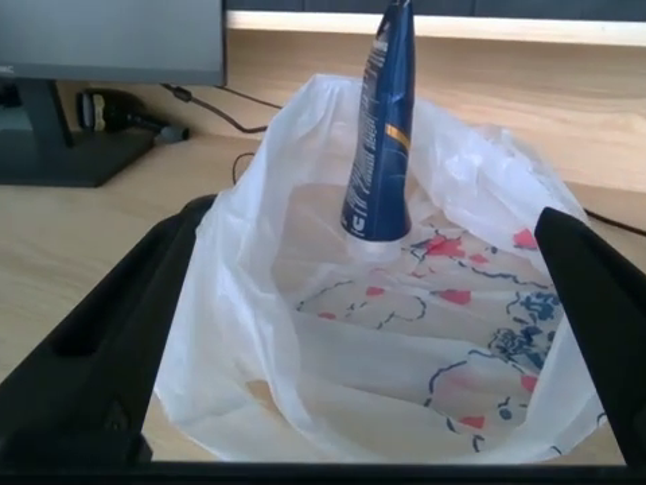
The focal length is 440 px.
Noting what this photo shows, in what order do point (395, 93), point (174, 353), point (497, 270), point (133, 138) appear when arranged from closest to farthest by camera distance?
1. point (174, 353)
2. point (395, 93)
3. point (497, 270)
4. point (133, 138)

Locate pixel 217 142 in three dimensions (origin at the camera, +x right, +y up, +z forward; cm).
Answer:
(-14.9, 14.2, 63.9)

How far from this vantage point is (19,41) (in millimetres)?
515

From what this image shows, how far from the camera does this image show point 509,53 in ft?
1.587

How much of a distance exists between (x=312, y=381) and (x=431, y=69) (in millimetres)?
428

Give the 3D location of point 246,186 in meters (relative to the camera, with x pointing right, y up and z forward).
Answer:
(-0.047, 0.035, 0.281)

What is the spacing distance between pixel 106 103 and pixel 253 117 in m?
0.227

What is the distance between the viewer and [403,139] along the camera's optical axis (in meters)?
0.295

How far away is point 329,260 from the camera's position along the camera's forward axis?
1.178 ft

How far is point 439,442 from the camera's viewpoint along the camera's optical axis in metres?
0.206

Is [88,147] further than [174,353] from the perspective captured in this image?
Yes

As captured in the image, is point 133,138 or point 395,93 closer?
point 395,93

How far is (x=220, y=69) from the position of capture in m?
0.495

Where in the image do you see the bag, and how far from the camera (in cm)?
[244, 310], 22.7 cm

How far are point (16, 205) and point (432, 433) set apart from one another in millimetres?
474

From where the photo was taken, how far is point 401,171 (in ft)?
1.001

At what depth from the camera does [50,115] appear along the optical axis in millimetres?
568

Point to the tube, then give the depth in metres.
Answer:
[381,128], 0.292 metres

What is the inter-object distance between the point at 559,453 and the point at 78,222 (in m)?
0.434
